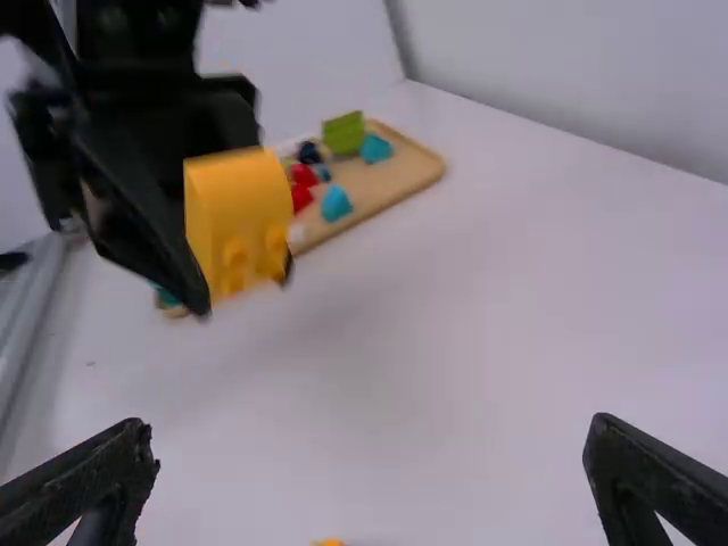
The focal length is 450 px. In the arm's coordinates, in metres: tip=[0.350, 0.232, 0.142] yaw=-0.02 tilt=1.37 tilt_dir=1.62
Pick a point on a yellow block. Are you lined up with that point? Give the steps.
Yellow block: pixel (236, 199)
Going straight down, the gripper lands: below the image
Error right in the image ≈ -0.034 m
Error up in the image ≈ 0.074 m
Image right, in the arm's axes = (cos(yaw), sin(yaw)) = (cos(-0.02), sin(-0.02)) = (1.000, -0.020)
Image up, in the arm's axes = (-sin(yaw), cos(yaw)) = (0.020, 1.000)
Move = error right × image right + error up × image up = -0.034 × (1.000, -0.020) + 0.074 × (0.020, 1.000) = (-0.033, 0.075) m
New position = tip + move = (0.350, 0.232) + (-0.033, 0.075) = (0.317, 0.307) m
Length of the move = √((-0.033)² + 0.075²) = 0.082 m
Lined up (within 0.02 m)? 0.082 ≥ 0.02, so no
